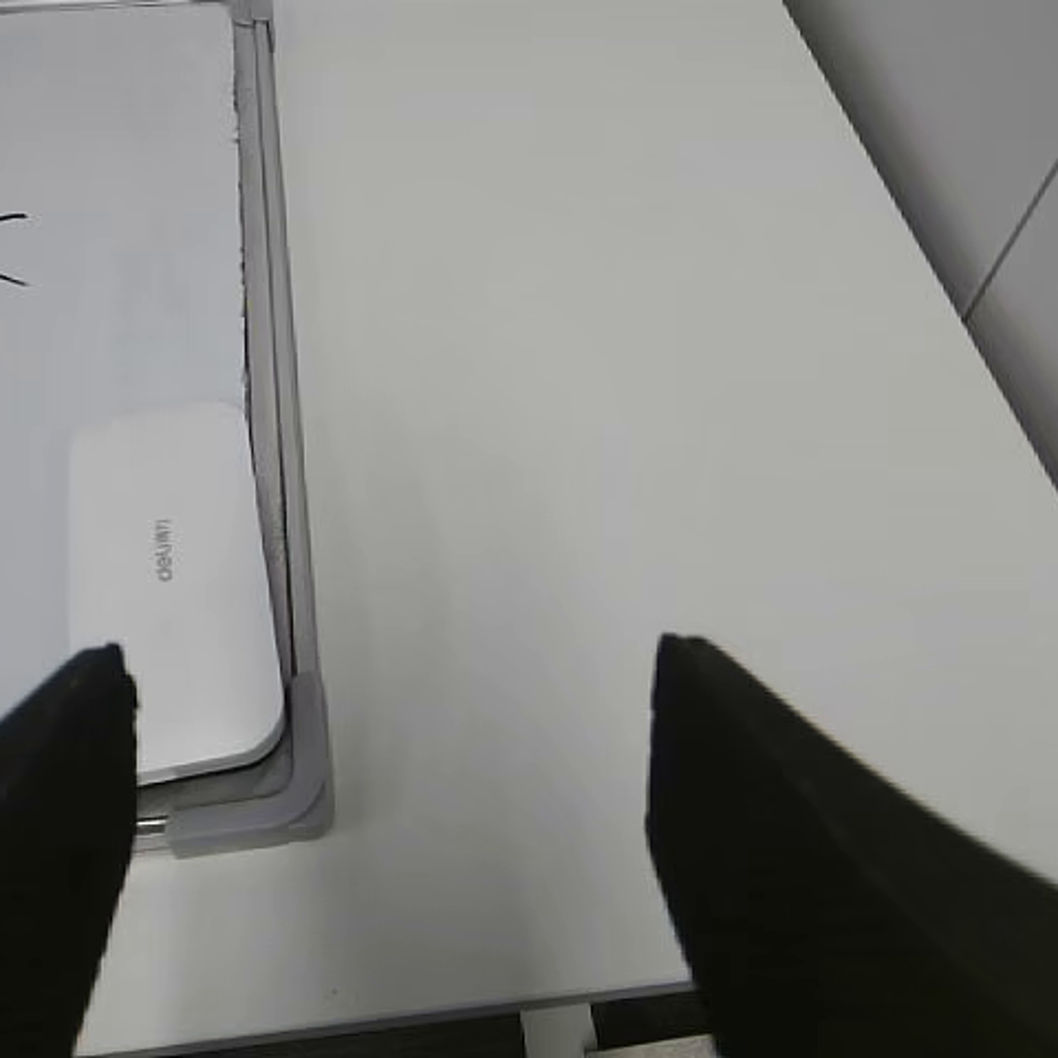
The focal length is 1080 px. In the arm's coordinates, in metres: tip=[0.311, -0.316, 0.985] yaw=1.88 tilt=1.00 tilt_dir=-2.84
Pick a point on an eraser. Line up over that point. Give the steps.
Eraser: at (177, 591)
Spot straight below the gripper: (366, 996)
Error right in the picture ~ -0.060 m
Error up in the picture ~ 0.115 m
Picture right, in the arm's axes = (cos(yaw), sin(yaw)) = (cos(1.88), sin(1.88)) = (-0.304, 0.953)
Picture up, in the arm's axes = (-sin(yaw), cos(yaw)) = (-0.953, -0.304)
Move = error right * picture right + error up * picture up = -0.060 * (-0.304, 0.953) + 0.115 * (-0.953, -0.304) = (-0.091, -0.092) m
Goal = tip + move = (0.311, -0.316) + (-0.091, -0.092) = (0.220, -0.408) m
Distance to move = sqrt((-0.091)**2 + (-0.092)**2) = 0.129 m
Already lined up (within 0.02 m)? 0.129 >= 0.02, so no
